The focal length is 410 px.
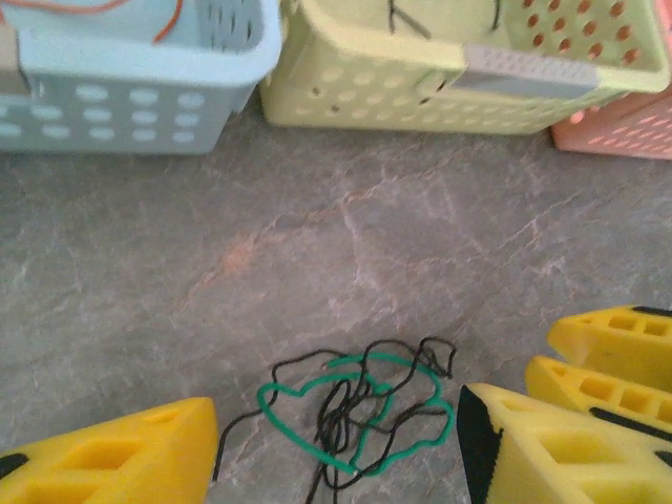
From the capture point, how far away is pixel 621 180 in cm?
32.0

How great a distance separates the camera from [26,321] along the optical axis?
0.501 feet

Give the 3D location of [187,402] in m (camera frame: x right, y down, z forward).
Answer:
(-0.030, 0.031, 0.085)

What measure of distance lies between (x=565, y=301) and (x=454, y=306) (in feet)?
0.301

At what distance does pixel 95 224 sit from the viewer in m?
0.168

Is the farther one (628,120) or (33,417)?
(628,120)

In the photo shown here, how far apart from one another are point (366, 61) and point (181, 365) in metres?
0.141

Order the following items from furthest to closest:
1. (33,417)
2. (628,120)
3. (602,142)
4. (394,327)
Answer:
(602,142) > (628,120) > (394,327) > (33,417)

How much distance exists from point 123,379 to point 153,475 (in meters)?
0.111

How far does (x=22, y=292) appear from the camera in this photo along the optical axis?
6.06 inches

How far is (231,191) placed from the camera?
194mm

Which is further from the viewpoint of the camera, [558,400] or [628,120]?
[628,120]

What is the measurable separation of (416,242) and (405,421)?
94mm

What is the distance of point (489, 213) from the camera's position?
0.257 m

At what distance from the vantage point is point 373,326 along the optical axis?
0.210 m

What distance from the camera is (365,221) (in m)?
0.220

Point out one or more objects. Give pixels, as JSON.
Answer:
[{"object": "cables", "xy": [357, 415]}]

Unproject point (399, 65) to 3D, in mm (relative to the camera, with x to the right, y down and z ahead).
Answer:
(25, -67, 148)
